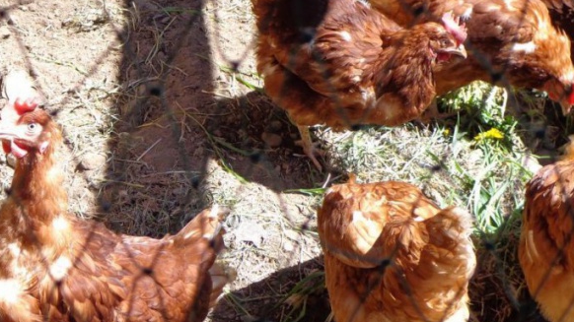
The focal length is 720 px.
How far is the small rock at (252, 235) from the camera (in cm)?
243.6
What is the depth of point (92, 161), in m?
2.57
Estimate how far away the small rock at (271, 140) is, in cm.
279.1
